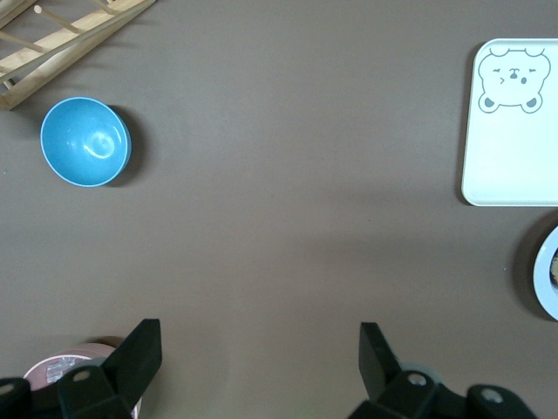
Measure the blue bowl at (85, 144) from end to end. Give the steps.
Actual size ≈ 13.5 cm
Edges: (54, 171), (114, 111)
Apparent size = √((114 − 54)² + (171 − 111)²) = 85 px
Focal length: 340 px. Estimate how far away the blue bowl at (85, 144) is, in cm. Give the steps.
Distance = focal length × actual size / apparent size = 340 × 13.5 / 85 = 54.0 cm
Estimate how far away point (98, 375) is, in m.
0.110
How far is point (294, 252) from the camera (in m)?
0.596
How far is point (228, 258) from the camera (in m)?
0.598
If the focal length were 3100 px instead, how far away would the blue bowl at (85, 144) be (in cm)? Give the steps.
Distance = focal length × actual size / apparent size = 3100 × 13.5 / 85 = 492.4 cm
